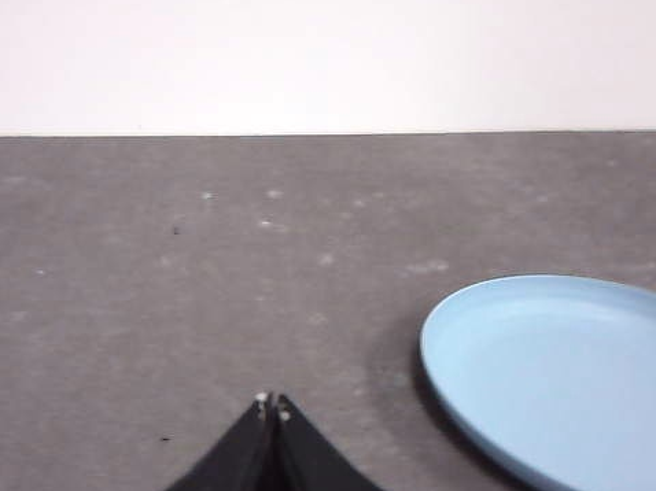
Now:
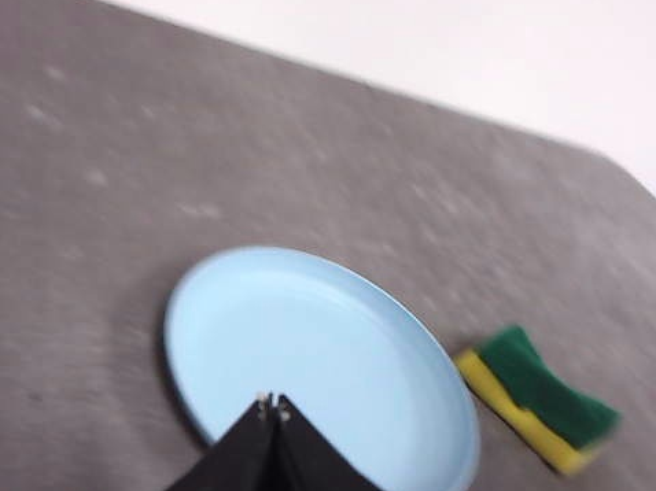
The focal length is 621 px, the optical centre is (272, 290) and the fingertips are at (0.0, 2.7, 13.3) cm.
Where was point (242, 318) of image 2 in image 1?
[499, 347]
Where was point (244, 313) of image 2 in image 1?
[500, 341]
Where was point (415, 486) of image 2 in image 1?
out of view
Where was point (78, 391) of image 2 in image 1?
[350, 429]
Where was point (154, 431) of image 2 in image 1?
[433, 459]
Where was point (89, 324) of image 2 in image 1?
[347, 372]
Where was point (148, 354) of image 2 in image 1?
[410, 391]
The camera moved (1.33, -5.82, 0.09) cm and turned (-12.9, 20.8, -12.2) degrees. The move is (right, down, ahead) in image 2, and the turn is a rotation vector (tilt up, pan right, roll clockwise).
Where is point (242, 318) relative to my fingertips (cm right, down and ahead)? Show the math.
In image 1: (499, 347)
Lens distortion: small
Without the rotation = (499, 347) rotated by (12.9, -20.8, 12.2) degrees = (263, 228)
Shift in y = 228 - 318 = -90 px
Pixels from centre = 228 - 290 = -62 px
Depth = (focal length * move down - pixels from centre * move ahead) / shift = (621 * (-5.82) - (-62) * 0.09) / (-90) = (-3614.22 - (-5.58)) / (-90) = -3608.64 / (-90) = 40.1 cm
Right of the camera = (x - centre x) * depth / focal length = (242 - 272) * 40.1 / 621 = -1.9 cm
Down from the camera = (y - centre y) * depth / focal length = (318 - 290) * 40.1 / 621 = 1.8 cm
From the fingertips = (right, down, depth) - fingertips = (-1.9, 1.8, 40.1) - (0.0, 2.7, 13.3) = (-1.9, -0.9, 26.8) cm
Between the fingers? no
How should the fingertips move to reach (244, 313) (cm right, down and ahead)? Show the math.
In image 1: (500, 341)
Lens distortion: small
Without the rotation = (500, 341) rotated by (12.9, -20.8, 12.2) degrees = (266, 222)
Shift in y = 222 - 313 = -91 px
Pixels from centre = 222 - 290 = -68 px
Depth = (focal length * move down - pixels from centre * move ahead) / shift = (621 * (-5.82) - (-68) * 0.09) / (-91) = (-3614.22 - (-6.12)) / (-91) = -3608.1 / (-91) = 39.6 cm
Right of the camera = (x - centre x) * depth / focal length = (244 - 272) * 39.6 / 621 = -1.8 cm
Down from the camera = (y - centre y) * depth / focal length = (313 - 290) * 39.6 / 621 = 1.5 cm
From the fingertips = (right, down, depth) - fingertips = (-1.8, 1.5, 39.6) - (0.0, 2.7, 13.3) = (-1.8, -1.2, 26.3) cm
Between the fingers? no
